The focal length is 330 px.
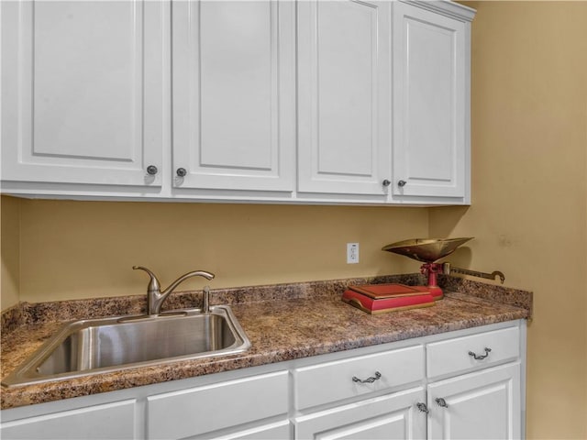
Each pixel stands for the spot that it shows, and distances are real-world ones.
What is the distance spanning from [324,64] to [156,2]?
2.09 ft

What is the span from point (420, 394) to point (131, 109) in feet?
4.67

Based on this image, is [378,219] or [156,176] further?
[378,219]

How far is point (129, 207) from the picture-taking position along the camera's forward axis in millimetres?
1390

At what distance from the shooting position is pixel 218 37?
118 cm

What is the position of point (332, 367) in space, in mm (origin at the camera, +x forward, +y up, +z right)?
(1069, -476, 126)

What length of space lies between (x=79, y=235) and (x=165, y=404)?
2.62ft

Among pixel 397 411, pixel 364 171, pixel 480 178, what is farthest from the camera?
pixel 480 178

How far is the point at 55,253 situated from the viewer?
50.6 inches

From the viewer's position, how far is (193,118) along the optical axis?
45.4 inches

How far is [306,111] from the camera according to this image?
1.31m

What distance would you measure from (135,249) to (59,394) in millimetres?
681

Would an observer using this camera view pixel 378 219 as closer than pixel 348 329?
No

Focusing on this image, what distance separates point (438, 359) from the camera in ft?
4.10

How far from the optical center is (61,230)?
129 centimetres

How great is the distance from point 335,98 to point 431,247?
0.84 meters

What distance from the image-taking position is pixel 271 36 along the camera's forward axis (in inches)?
49.7

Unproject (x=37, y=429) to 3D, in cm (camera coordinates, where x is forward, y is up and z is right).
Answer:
(78, -50, -61)

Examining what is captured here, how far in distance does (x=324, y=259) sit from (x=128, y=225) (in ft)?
3.08

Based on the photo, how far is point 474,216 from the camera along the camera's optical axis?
5.62 ft

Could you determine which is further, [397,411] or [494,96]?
[494,96]

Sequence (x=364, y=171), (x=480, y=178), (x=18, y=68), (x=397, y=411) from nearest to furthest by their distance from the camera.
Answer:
(x=18, y=68) < (x=397, y=411) < (x=364, y=171) < (x=480, y=178)

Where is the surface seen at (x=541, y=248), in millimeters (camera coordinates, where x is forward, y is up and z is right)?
(1423, -124, 1068)
